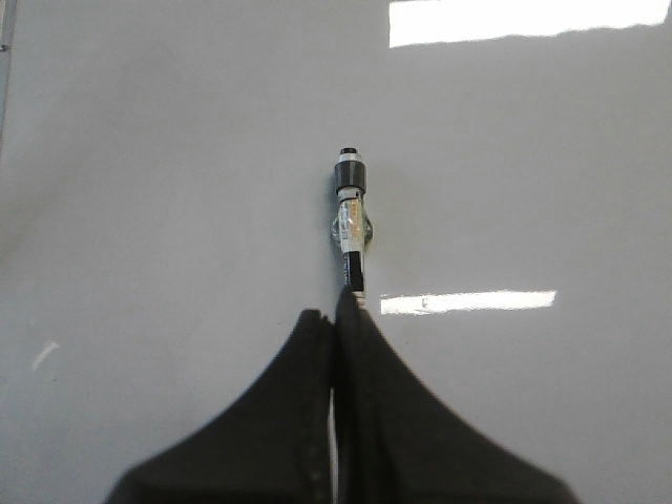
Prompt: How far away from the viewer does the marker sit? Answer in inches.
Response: 14.6

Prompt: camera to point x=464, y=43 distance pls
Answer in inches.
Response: 16.4

